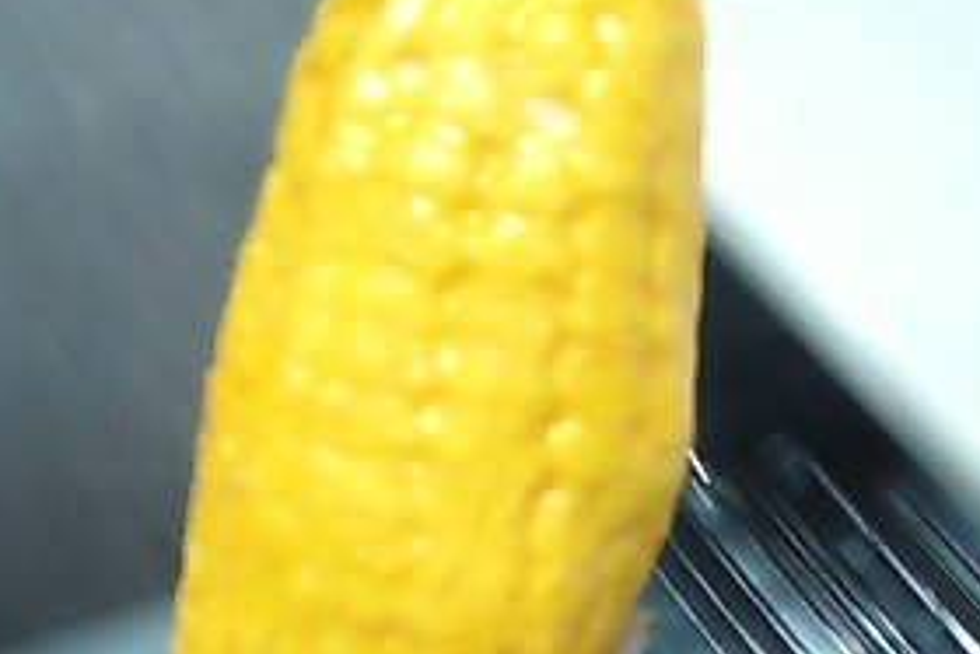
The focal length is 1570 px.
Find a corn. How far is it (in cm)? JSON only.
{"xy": [446, 543], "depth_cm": 10.2}
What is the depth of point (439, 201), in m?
0.102
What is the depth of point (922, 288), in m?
0.237
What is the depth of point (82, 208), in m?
0.482
